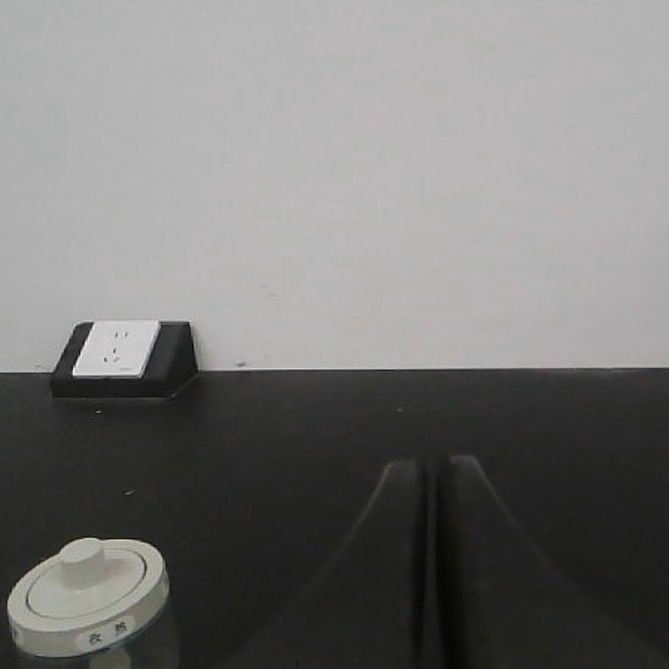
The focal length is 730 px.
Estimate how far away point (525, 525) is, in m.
0.596
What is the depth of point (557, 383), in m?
0.873
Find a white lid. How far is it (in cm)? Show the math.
Location: (99, 590)
Edges: (73, 541), (100, 648)
Span in the image = sqrt((100 - 73)^2 + (648 - 541)^2) = 110 px
Physical span: about 6.2 cm
Depth = focal length * physical span / span in the image = 730 * 6.2 / 110 = 41.1 cm
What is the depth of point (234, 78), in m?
0.834
